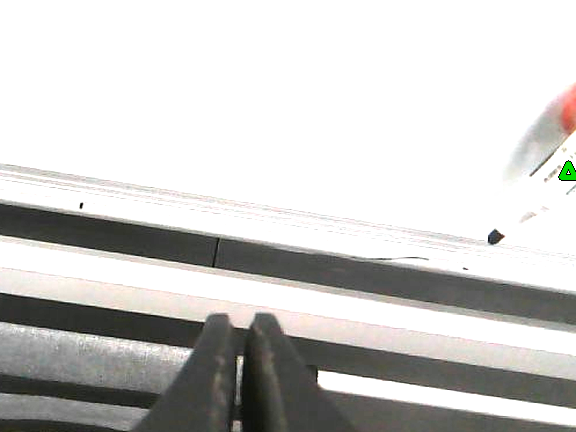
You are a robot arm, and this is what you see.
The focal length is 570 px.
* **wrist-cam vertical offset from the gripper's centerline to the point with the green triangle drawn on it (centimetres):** 1.1 up
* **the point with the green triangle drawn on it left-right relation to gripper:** right
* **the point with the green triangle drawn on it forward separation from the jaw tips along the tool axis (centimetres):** 8.5
